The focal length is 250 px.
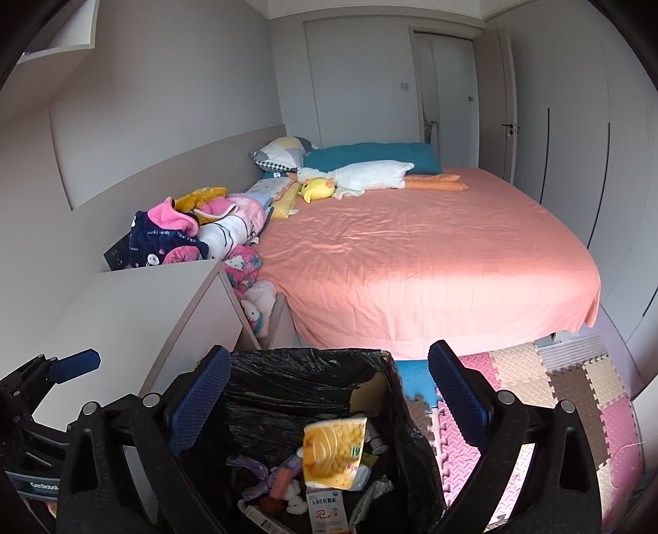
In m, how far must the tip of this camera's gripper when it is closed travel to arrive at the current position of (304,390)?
0.309

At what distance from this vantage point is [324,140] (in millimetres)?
2565

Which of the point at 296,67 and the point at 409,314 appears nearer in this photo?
the point at 409,314

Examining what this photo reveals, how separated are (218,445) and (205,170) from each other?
3.996 feet

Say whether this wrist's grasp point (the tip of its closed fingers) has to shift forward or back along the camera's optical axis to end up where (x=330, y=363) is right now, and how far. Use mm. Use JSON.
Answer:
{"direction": "forward", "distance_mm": 230}

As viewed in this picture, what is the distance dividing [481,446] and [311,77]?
304.0cm

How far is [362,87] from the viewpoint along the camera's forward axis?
7.162 ft

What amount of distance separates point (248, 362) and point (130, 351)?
0.641ft

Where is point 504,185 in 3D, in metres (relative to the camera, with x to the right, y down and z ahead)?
(1.247, -0.647, 1.391)

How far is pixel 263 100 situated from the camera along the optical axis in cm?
185.0

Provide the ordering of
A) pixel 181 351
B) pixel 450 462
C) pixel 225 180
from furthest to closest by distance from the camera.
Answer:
pixel 225 180, pixel 450 462, pixel 181 351

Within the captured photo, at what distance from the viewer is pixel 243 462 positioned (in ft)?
1.143

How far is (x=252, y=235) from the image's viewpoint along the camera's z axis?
1.015 meters

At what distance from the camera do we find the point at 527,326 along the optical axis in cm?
81.8

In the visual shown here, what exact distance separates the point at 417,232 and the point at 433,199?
40.7 centimetres

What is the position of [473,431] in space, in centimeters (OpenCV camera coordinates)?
(5.4, 5.8, 7.0)

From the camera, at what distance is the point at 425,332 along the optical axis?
87.7 centimetres

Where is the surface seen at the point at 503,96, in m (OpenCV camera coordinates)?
(1.708, -1.764, 1.529)

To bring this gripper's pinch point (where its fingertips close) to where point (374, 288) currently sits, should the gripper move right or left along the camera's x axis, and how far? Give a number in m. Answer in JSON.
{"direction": "right", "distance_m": 0.146}

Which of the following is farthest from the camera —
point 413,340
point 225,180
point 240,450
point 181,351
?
point 225,180

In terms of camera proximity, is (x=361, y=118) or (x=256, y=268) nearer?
(x=256, y=268)

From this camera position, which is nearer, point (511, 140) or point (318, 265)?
point (318, 265)

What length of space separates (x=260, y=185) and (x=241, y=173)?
16.2 centimetres

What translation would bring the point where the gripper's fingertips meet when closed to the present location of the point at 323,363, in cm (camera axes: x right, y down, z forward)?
(-1.0, 9.3, 23.2)

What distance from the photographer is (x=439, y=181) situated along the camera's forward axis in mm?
1388

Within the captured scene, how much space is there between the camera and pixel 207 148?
1.099 meters

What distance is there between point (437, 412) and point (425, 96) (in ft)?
13.373
